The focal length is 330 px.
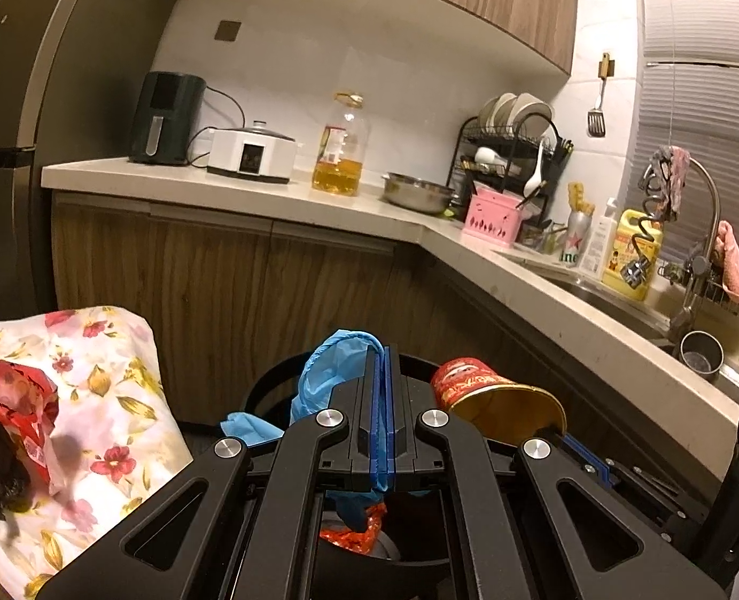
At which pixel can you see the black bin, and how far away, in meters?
(271, 383), 0.256 meters

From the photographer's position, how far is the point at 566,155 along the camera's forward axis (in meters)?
0.94

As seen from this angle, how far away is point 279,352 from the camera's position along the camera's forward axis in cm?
81.0

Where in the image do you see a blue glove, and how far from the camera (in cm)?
(327, 373), 13.5 cm

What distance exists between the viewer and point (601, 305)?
2.216 ft

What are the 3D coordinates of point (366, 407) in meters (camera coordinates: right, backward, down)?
(-0.001, -0.091, 0.031)

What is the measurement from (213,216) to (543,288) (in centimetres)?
64.0

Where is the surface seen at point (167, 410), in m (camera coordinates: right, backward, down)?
(-0.206, -0.273, 0.116)

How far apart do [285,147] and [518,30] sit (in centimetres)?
91.9

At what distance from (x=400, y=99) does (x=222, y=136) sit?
0.72 m

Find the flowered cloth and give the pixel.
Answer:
(115, 415)

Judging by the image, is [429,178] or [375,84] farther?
[429,178]

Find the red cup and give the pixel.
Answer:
(495, 393)

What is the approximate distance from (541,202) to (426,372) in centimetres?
100.1

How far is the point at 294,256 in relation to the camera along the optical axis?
28.27 inches

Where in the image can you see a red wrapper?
(7, 393)

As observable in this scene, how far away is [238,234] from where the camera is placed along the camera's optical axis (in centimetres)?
66.2

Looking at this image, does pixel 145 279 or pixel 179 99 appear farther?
pixel 179 99

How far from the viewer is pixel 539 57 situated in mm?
838

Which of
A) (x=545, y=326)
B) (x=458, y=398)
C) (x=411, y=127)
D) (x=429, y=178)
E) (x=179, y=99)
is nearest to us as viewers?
(x=458, y=398)

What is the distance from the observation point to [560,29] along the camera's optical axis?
0.78 metres

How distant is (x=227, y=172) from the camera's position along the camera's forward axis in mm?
814
